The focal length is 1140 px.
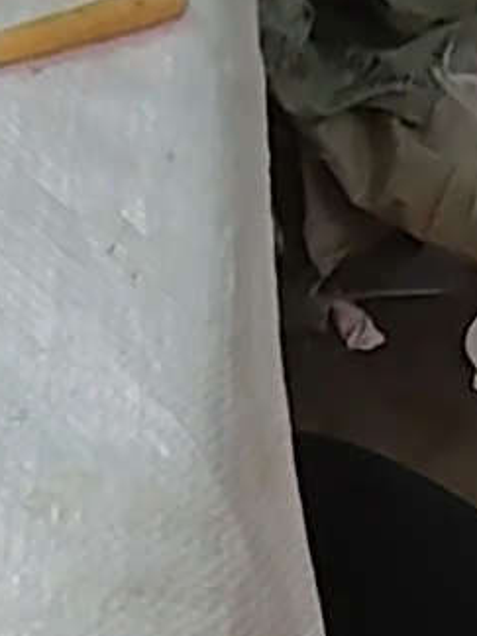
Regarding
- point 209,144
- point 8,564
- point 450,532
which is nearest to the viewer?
point 8,564

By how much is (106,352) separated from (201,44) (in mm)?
133

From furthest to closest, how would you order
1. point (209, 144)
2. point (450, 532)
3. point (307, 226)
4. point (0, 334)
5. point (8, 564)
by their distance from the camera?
point (307, 226), point (450, 532), point (209, 144), point (0, 334), point (8, 564)

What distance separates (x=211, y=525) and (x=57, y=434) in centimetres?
4.8

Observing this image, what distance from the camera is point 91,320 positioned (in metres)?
0.327

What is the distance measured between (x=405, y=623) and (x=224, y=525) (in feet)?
0.838

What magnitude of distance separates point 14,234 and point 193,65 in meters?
0.091

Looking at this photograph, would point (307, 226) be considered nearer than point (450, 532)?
No

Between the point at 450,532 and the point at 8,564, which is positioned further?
the point at 450,532

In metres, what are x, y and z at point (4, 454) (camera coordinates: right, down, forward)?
(-0.062, 0.036, 0.300)

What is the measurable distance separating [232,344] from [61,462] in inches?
2.68

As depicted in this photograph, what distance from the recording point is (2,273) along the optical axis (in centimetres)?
34.1

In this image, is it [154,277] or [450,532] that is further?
[450,532]

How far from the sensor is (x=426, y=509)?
1.645 ft

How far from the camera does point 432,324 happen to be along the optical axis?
3.961 ft

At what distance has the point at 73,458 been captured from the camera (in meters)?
0.300

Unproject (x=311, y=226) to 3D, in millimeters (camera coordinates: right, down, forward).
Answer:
(65, -82, 1063)

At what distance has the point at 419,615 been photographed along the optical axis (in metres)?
0.521

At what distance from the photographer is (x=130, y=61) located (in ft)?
1.293

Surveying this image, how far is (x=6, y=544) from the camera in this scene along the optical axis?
0.915 ft

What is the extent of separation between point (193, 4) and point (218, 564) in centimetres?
20.9

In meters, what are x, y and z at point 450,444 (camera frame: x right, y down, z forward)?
(0.203, 0.122, 1.108)

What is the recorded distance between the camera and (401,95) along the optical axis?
100.8 cm
